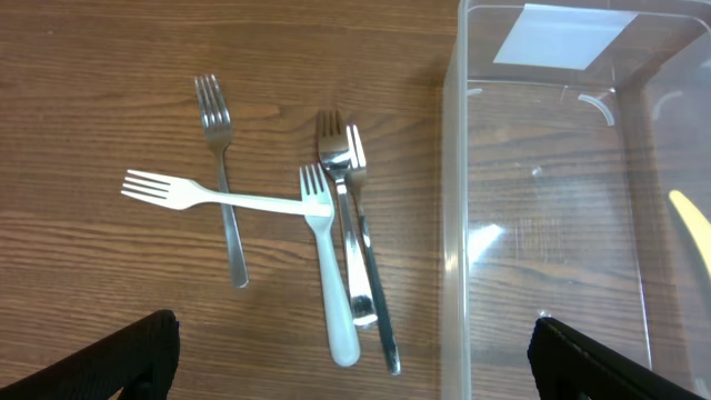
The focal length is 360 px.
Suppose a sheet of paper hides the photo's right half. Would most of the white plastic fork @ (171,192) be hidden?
no
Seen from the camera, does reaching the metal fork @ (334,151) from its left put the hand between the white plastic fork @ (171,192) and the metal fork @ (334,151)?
yes
